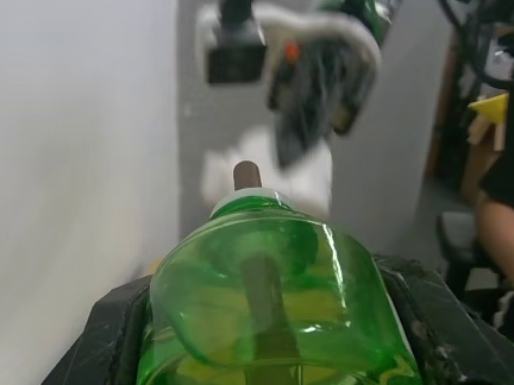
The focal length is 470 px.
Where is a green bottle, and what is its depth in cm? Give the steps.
Location: (279, 376)
Opposite edges: (150, 321), (414, 359)
Size in pixels = √((414 − 150)² + (359 − 321)²) = 267 px
Physical size ≈ 4.0 cm
Distance = focal length × physical size / size in pixels = 470 × 4.0 / 267 = 7.0 cm
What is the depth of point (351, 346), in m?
0.066
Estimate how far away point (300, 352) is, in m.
0.065
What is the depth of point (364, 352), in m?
0.066
